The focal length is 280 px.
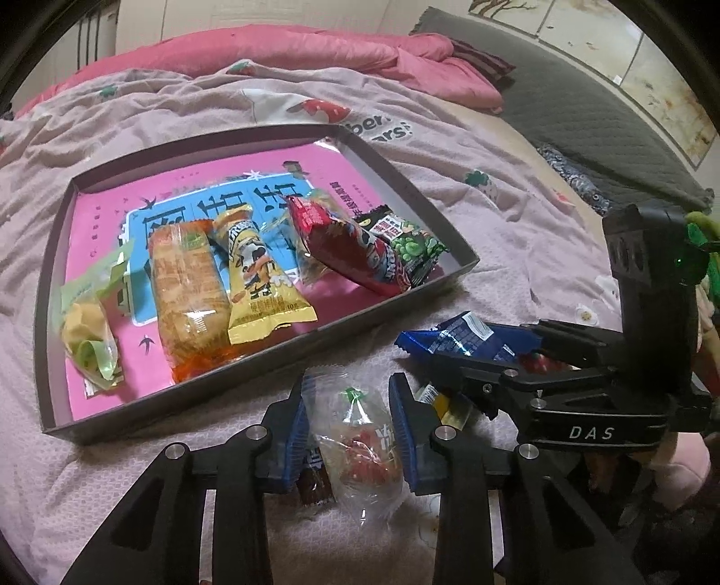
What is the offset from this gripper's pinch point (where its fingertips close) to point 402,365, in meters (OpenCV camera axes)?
(0.030, 0.001, 0.039)

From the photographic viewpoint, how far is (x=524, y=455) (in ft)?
0.203

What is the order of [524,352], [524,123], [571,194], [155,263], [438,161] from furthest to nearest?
[524,123]
[571,194]
[438,161]
[524,352]
[155,263]

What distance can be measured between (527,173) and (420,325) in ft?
1.483

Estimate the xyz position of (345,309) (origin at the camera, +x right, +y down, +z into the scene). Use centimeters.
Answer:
(-0.5, 0.1, 17.7)

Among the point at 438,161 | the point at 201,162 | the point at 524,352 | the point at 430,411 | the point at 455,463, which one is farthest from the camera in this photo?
the point at 438,161

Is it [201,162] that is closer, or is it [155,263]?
[155,263]

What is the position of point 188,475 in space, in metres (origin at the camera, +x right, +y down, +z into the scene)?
(-0.047, 0.047, 0.058)

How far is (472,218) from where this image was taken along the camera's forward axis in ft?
0.940

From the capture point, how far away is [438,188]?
28.8 cm

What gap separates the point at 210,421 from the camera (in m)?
0.118

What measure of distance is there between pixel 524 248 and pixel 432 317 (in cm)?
18.3

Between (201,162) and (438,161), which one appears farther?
(438,161)

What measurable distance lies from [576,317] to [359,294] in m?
0.254

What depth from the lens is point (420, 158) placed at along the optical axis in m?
0.303

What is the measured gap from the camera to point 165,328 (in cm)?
10.9

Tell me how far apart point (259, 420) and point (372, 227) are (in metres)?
0.150

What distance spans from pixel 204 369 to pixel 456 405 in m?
0.144

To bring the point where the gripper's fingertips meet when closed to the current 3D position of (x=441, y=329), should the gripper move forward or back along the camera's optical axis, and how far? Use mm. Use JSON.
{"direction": "forward", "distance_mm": 24}

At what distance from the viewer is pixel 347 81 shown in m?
0.421

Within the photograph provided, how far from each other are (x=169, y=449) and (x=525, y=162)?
2.024 ft

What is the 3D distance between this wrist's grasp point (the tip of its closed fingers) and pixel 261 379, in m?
0.050

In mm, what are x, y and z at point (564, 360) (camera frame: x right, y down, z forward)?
(144, 35, 149)

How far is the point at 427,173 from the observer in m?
0.299

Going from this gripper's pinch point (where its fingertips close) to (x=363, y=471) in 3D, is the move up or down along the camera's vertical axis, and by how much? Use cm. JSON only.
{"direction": "down", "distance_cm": 3.5}

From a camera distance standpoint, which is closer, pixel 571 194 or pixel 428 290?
pixel 428 290

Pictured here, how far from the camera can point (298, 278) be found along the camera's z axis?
0.584ft
